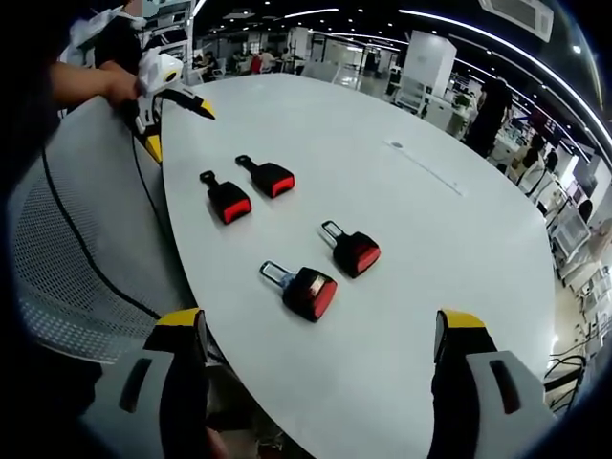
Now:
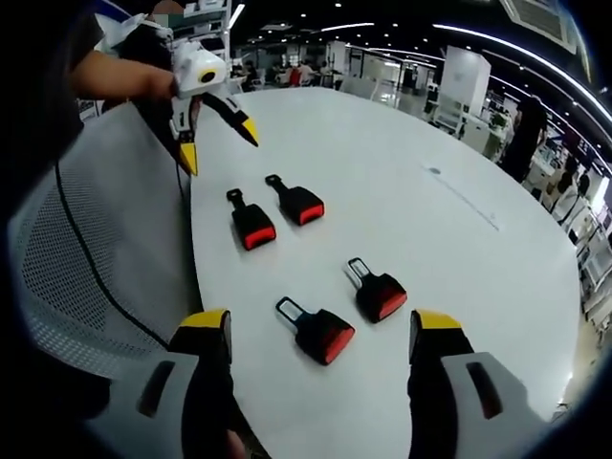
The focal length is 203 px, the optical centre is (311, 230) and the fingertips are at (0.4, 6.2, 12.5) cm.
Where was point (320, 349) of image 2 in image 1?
[307, 304]
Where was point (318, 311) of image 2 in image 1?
[300, 269]
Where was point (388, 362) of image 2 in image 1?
[372, 314]
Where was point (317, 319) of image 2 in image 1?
[301, 276]
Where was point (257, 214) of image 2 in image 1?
[232, 190]
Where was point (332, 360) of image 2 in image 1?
[320, 316]
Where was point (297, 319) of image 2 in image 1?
[282, 280]
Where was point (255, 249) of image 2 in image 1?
[233, 222]
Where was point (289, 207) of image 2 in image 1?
[260, 183]
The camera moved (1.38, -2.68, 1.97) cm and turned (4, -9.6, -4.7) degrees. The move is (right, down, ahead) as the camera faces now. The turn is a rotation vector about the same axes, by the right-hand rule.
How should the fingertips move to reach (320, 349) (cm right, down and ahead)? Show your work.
Same point in image 1: (307, 304)
Lens distortion: too large to triangulate
Depth by eye ≈ 18.1 cm
Right of the camera ≈ 0.9 cm
Down from the camera ≈ 12.1 cm
From the fingertips = (right, down, depth) − fingertips = (0.9, 12.1, 18.1) − (0.4, 6.2, 12.5) = (0.5, 5.9, 5.6) cm
Would the fingertips close on that exact spot? no
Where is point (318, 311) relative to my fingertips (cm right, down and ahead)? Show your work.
Same point in image 1: (300, 269)
Lens distortion: too large to triangulate
Depth by eye ≈ 21.3 cm
Right of the camera ≈ 0.8 cm
Down from the camera ≈ 9.0 cm
From the fingertips = (right, down, depth) − fingertips = (0.8, 9.0, 21.3) − (0.4, 6.2, 12.5) = (0.4, 2.8, 8.8) cm
Would the fingertips close on that exact spot? no
